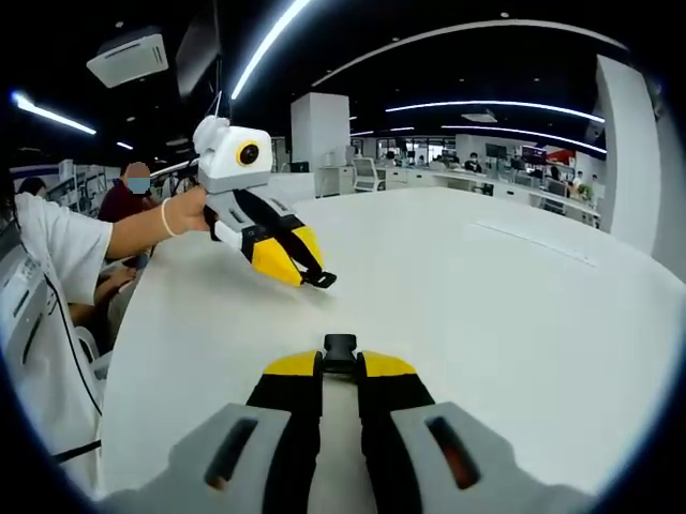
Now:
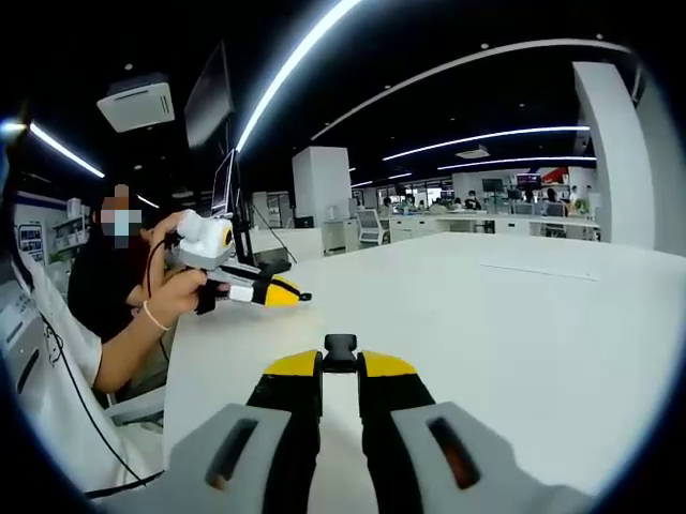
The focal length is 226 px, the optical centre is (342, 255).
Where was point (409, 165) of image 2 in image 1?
[413, 119]
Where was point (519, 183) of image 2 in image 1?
[523, 155]
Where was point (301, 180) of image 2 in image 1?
[299, 126]
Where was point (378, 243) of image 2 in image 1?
[373, 192]
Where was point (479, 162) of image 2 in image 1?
[485, 126]
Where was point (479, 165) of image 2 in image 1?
[485, 130]
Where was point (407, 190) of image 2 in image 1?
[408, 143]
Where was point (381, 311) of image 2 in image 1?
[352, 258]
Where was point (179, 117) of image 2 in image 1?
[172, 65]
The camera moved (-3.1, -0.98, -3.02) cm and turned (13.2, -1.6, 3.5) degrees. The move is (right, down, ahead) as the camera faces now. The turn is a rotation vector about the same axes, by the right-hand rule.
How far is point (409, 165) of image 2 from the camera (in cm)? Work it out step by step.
In image 1: (413, 119)
Lens distortion: too large to triangulate
Depth ~ 516.4 cm
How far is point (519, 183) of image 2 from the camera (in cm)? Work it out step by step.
In image 1: (523, 155)
Lens distortion: too large to triangulate
Depth ~ 365.2 cm
